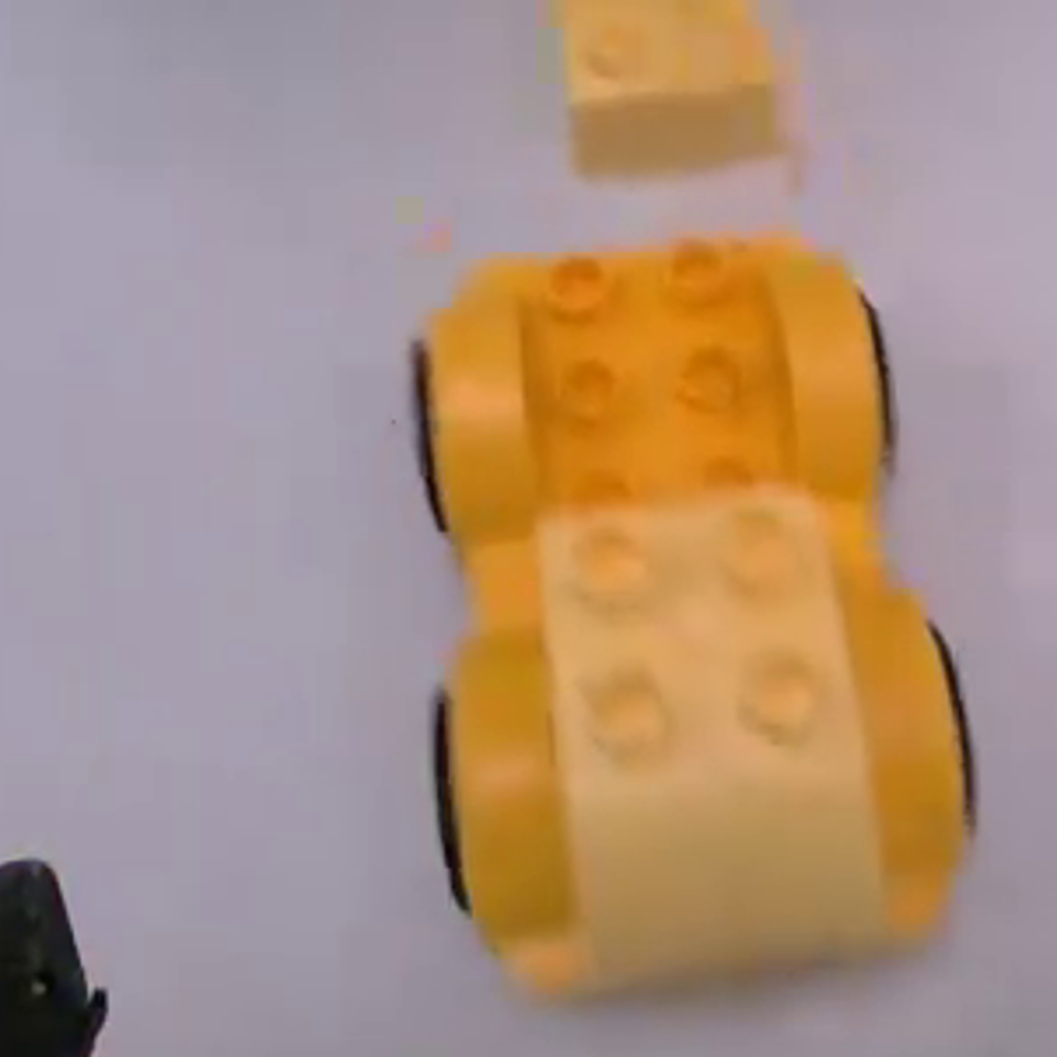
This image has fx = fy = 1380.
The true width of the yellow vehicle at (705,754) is 0.05 meters.
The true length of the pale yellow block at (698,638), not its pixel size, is 0.05 meters.
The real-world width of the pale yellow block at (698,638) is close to 0.03 meters.
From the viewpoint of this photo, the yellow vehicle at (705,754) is 0.14 meters away.
